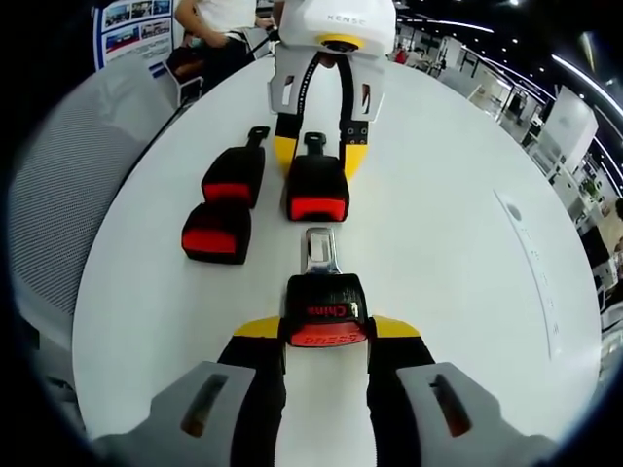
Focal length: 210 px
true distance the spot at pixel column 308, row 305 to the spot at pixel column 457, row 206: 22.0 cm
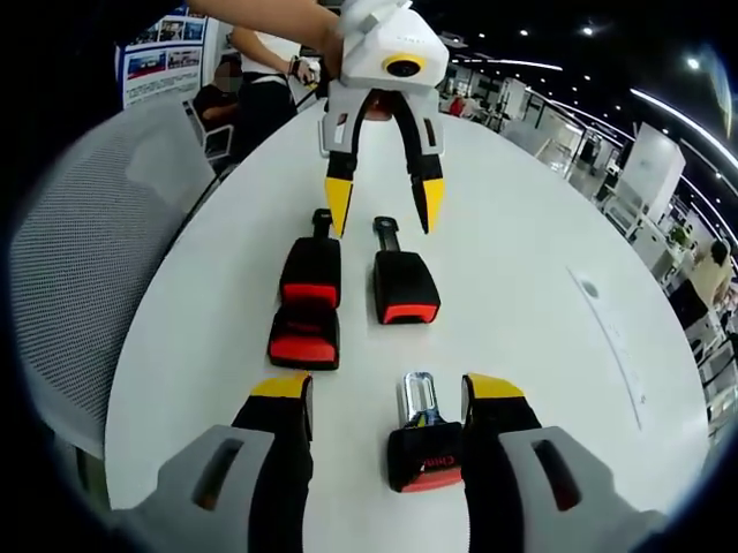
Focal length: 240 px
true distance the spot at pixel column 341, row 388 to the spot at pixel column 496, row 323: 16.1 cm
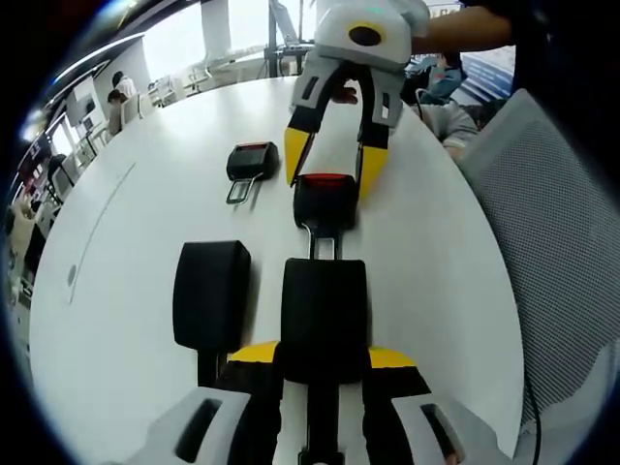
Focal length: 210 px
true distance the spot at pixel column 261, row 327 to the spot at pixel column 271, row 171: 15.4 cm
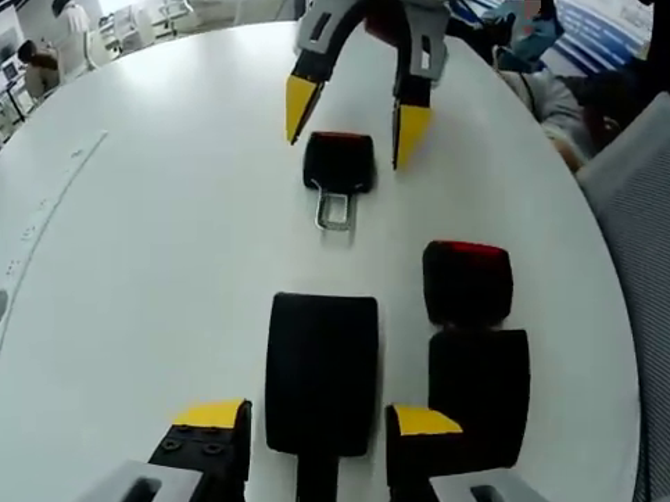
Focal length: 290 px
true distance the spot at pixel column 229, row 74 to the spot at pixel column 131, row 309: 32.9 cm
